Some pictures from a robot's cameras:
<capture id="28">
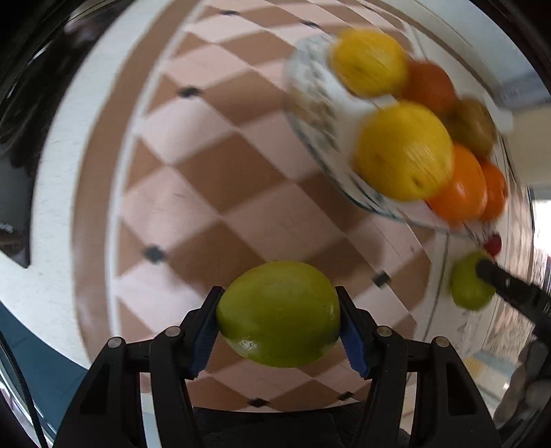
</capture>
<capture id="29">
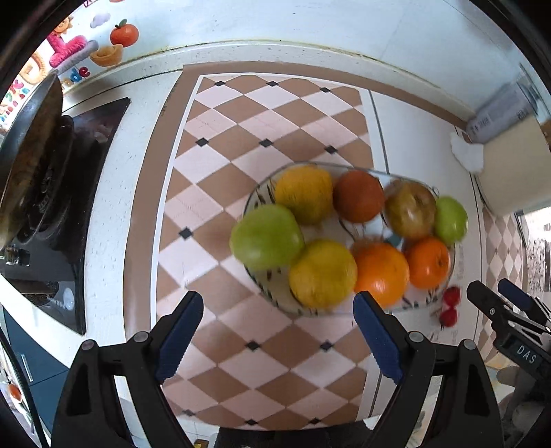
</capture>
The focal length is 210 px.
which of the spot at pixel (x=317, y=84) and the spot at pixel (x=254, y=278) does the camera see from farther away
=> spot at pixel (x=317, y=84)
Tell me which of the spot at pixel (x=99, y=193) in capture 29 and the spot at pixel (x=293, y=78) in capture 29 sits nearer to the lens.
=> spot at pixel (x=99, y=193) in capture 29
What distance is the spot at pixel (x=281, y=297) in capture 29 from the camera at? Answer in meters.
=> 0.194
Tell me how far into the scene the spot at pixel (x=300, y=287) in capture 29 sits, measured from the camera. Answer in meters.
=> 0.167
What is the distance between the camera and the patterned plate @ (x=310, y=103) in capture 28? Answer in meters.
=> 0.116
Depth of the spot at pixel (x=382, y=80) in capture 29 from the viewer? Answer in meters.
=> 0.278
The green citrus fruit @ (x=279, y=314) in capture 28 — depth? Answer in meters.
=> 0.080
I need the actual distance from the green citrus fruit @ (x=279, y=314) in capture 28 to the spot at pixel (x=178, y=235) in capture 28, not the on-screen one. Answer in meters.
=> 0.083
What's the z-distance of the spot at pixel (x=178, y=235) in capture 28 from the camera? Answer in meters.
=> 0.124
